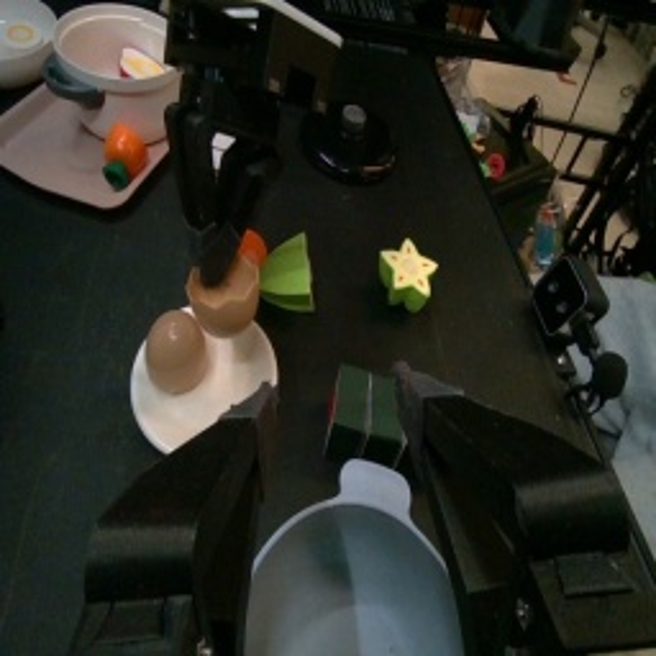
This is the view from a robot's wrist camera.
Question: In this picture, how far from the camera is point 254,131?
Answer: The range from the camera to point 254,131 is 23.0 cm.

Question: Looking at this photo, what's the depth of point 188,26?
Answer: The distance from the camera to point 188,26 is 20.3 cm.

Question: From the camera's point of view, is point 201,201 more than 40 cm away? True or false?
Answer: False

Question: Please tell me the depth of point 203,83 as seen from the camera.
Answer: Point 203,83 sits 21.2 cm from the camera.

